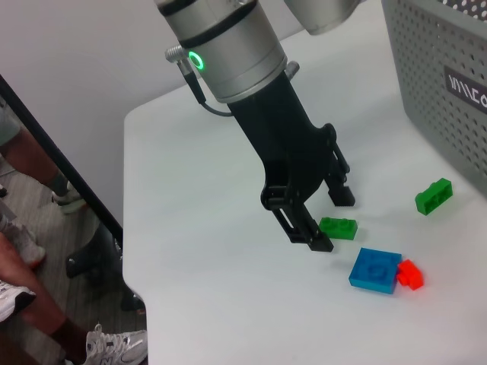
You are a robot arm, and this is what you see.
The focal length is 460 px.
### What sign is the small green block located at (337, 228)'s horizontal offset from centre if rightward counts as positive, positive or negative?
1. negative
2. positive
2

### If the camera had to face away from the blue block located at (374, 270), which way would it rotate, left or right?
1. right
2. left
2

